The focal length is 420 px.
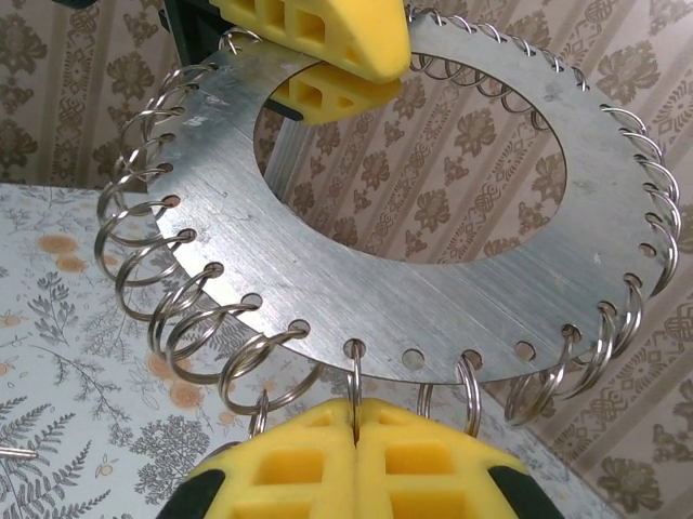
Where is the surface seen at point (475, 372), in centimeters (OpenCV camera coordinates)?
(2.4, 2.1, 7.9)

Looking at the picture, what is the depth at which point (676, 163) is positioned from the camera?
1.559 ft

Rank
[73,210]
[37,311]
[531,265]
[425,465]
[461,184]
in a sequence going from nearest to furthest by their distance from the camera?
[425,465] < [531,265] < [37,311] < [73,210] < [461,184]

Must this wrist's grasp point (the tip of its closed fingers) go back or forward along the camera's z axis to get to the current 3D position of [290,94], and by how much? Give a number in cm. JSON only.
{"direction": "forward", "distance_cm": 5.5}

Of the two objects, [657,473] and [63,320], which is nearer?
[63,320]

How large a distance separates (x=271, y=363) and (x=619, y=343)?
41.7 cm

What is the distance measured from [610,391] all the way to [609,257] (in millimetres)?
528

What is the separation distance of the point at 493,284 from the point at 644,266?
0.038 meters

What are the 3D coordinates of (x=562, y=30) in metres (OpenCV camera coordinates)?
(0.279, -0.300, 0.548)

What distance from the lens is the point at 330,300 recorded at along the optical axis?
86 mm

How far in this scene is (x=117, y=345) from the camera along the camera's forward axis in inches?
15.77

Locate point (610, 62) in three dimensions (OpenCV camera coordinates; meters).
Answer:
(0.321, -0.243, 0.515)

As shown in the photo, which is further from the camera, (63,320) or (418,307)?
(63,320)

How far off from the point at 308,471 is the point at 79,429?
33.1 cm

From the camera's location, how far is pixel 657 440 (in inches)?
19.33

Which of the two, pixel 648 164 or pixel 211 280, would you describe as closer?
pixel 211 280

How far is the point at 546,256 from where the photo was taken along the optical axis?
0.095 metres

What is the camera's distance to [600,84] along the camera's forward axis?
1.716 feet

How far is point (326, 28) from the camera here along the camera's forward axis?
0.125m

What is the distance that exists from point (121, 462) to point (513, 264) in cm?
33.6

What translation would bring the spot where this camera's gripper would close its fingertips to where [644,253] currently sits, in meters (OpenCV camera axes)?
(0.069, -0.037, 0.006)

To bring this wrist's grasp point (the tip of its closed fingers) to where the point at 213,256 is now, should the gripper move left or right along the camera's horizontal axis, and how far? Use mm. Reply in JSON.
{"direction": "left", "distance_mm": 30}

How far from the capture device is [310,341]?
8.1 centimetres

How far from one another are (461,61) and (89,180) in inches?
28.36

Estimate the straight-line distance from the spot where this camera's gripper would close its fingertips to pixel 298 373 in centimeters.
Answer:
39.3

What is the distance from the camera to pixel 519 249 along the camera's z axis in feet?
0.315

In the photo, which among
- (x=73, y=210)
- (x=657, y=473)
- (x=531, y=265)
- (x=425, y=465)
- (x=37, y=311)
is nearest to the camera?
(x=425, y=465)
